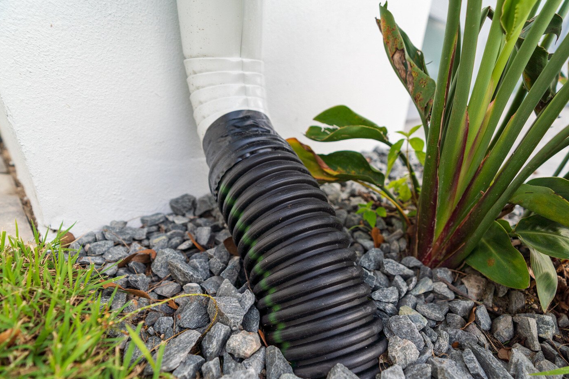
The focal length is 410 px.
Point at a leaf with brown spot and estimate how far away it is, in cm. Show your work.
Location: (407, 63)
Opposite edges: (381, 6), (429, 115)
Span in the image = sqrt((429 - 381)^2 + (115 - 6)^2) = 119 px
True span: about 16.1 cm
Depth = focal length * true span / span in the image = 410 * 16.1 / 119 = 55.5 cm
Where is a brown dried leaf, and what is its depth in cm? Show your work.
Location: (129, 291)
Opposite edges: (104, 284), (153, 299)
Span in the image = sqrt((153 - 104)^2 + (299 - 284)^2) = 51 px
True span: about 6.6 cm
Depth = focal length * true span / span in the image = 410 * 6.6 / 51 = 53.1 cm
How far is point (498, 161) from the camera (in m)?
0.524
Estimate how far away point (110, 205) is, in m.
0.675
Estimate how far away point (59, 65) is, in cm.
56.2
